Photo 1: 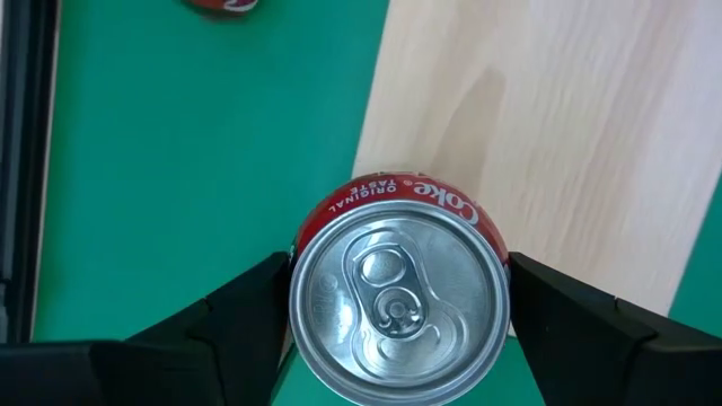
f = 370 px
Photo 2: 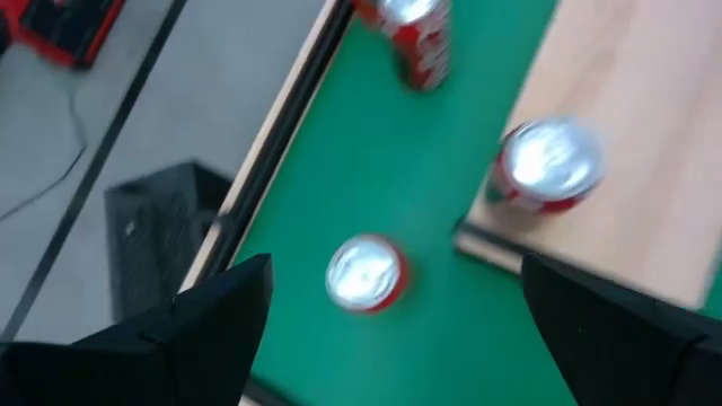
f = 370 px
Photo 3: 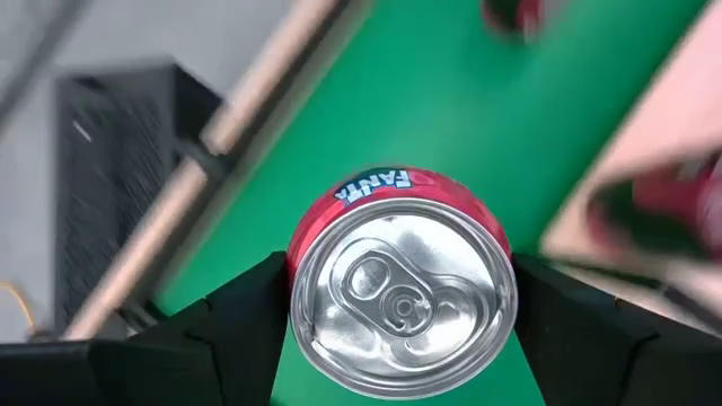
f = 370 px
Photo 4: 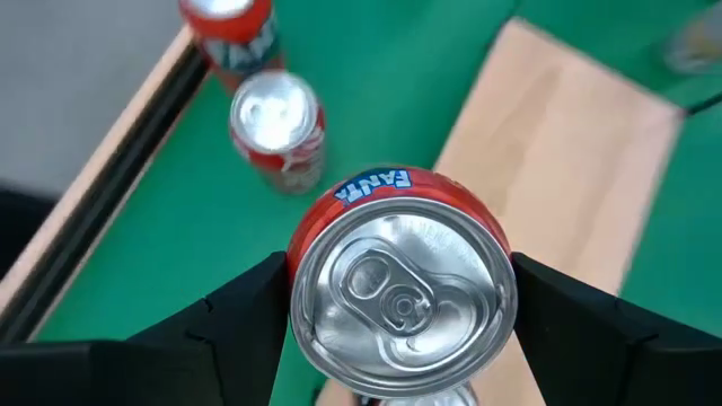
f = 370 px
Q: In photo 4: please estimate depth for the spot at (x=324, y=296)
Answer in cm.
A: 8.3cm
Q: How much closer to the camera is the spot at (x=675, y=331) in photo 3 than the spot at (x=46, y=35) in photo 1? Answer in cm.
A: 19.7cm
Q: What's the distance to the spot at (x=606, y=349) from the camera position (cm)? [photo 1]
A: 6.6cm
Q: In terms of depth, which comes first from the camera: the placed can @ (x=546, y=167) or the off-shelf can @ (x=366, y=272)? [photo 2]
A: the placed can
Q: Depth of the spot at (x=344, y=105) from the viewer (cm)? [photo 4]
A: 36.8cm
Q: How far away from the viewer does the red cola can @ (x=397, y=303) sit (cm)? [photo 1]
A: 8.9cm
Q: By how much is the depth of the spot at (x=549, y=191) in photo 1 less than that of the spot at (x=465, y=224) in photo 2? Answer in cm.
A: 14.8cm
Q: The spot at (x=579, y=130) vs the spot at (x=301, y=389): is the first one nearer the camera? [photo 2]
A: yes
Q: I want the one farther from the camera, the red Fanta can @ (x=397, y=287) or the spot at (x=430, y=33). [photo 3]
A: the spot at (x=430, y=33)
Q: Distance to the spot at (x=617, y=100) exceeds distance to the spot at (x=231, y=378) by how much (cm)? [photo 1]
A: 12.6cm
